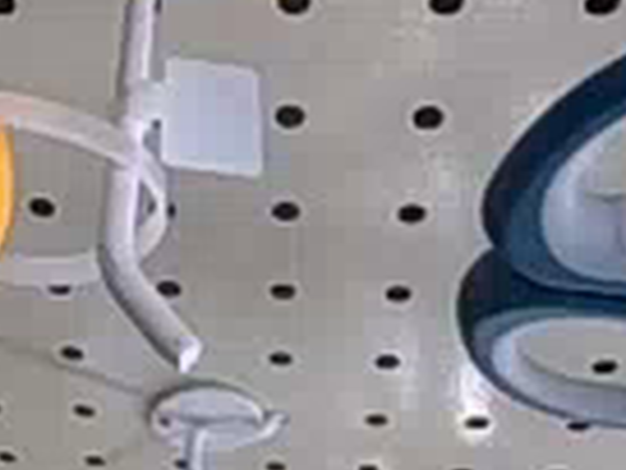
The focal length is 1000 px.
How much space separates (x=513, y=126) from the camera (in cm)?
21.8

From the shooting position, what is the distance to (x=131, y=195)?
117 millimetres

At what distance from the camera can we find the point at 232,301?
0.849 feet

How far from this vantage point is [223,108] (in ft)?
0.42

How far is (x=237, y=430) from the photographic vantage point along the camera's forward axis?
0.970 feet

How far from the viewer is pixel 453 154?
0.22 meters

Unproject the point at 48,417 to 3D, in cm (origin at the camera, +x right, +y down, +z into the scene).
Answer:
(-8.1, 5.5, 29.8)

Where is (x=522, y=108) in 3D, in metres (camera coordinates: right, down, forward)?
(0.042, -0.026, 0.215)

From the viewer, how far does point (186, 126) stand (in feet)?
0.41

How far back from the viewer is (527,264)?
11.4 centimetres

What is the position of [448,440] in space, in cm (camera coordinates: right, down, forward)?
(3.9, 6.1, 30.9)

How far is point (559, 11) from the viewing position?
0.20 metres

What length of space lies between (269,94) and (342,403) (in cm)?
11.6

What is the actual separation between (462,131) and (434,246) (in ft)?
0.12

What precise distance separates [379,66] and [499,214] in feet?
0.33

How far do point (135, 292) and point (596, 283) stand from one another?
0.165ft
